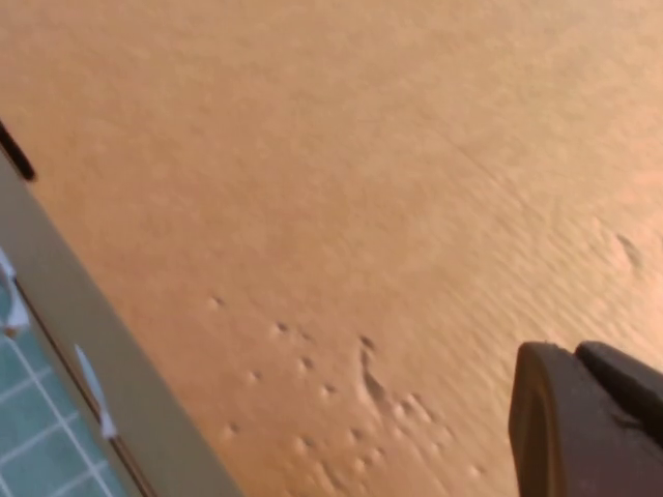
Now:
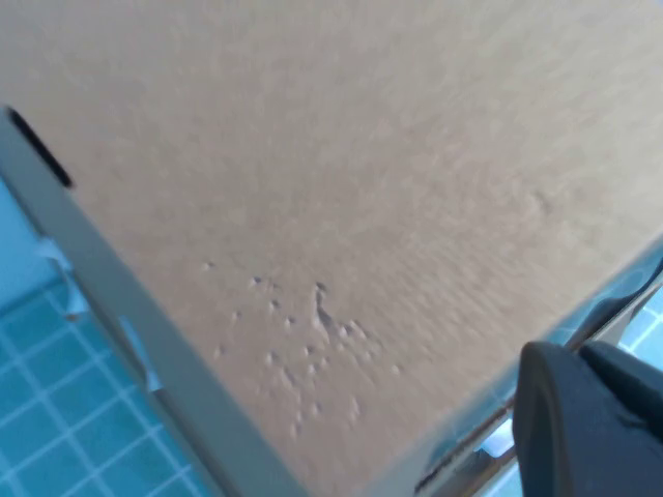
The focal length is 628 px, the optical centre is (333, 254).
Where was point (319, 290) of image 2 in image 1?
[364, 347]
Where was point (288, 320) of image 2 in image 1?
[325, 388]
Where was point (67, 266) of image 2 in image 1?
[10, 271]
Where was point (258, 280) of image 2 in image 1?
[283, 327]
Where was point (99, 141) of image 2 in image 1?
[73, 126]
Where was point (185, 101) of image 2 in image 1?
[188, 86]
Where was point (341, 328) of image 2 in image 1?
[396, 405]
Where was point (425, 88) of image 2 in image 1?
[481, 97]
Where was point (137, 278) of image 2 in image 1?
[117, 314]
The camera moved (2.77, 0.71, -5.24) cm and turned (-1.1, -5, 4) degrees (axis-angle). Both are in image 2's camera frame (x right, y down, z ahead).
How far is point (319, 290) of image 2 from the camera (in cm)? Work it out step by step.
Same point in image 1: (364, 347)
Lens distortion: small
Without the rotation = (364, 347) rotated by (1.1, 5, -4) degrees = (425, 331)
Shift in x = 425 - 319 = 106 px
Pixels from centre = 425 - 333 = 92 px
Depth = (focal length · move right - pixels from centre · move ahead) / shift = (628 · 2.77 - 92 · (-5.24)) / 106 = (1739.56 - (-482.08)) / 106 = 2221.64 / 106 = 21.0 cm
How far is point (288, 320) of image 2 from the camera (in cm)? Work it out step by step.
Same point in image 1: (325, 388)
Lens distortion: small
Without the rotation = (325, 388) rotated by (1.1, 5, -4) degrees = (389, 374)
Shift in x = 389 - 288 = 101 px
Pixels from centre = 389 - 333 = 56 px
Depth = (focal length · move right - pixels from centre · move ahead) / shift = (628 · 2.77 - 56 · (-5.24)) / 101 = (1739.56 - (-293.44)) / 101 = 2033 / 101 = 20.1 cm
